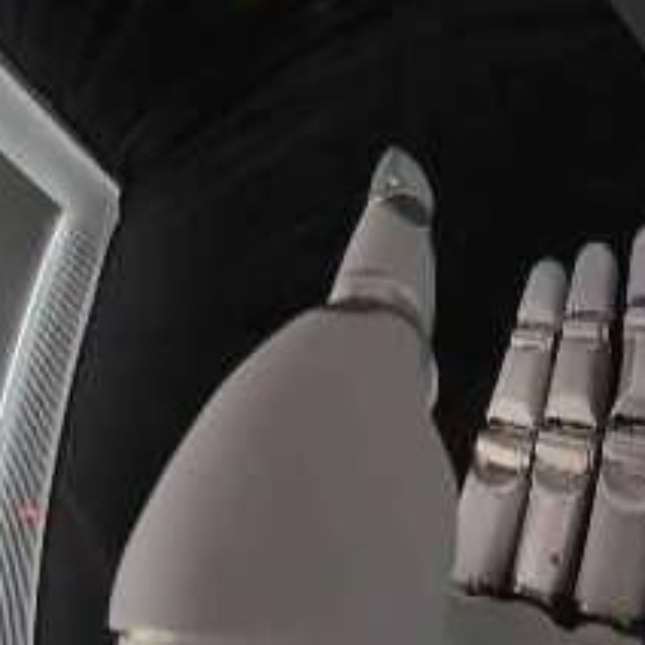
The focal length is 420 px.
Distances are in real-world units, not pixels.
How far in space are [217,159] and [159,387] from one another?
583 mm

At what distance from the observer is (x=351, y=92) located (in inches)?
40.56

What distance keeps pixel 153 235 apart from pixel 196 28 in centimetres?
54.2

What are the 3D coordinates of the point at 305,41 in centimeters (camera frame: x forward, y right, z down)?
(120.2, -7.8, -69.5)

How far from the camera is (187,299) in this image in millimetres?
1128

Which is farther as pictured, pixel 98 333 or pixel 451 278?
pixel 98 333

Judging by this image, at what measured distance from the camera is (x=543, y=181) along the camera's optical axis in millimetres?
663

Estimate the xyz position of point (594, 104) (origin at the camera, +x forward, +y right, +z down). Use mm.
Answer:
(650, 507, -355)

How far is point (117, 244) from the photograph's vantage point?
59.91 inches

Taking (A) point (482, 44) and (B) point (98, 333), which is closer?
(A) point (482, 44)

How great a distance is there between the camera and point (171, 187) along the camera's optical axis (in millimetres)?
1402

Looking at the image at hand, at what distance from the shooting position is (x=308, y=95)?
1.13m

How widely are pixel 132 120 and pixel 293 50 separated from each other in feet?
2.08

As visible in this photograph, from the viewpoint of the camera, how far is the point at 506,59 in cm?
80.0

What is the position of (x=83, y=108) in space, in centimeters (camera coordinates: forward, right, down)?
(136.8, -89.9, -62.1)

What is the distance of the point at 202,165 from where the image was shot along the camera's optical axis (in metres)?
1.32

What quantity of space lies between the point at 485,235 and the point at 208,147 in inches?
39.23

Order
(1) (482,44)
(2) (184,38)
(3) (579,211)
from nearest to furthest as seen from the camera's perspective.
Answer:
1. (3) (579,211)
2. (1) (482,44)
3. (2) (184,38)

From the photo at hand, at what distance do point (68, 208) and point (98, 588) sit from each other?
1096 mm

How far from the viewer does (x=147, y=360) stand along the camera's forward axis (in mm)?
1154

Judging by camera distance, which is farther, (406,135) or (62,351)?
(62,351)

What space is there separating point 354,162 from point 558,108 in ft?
1.50

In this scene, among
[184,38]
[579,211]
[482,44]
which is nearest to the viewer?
[579,211]
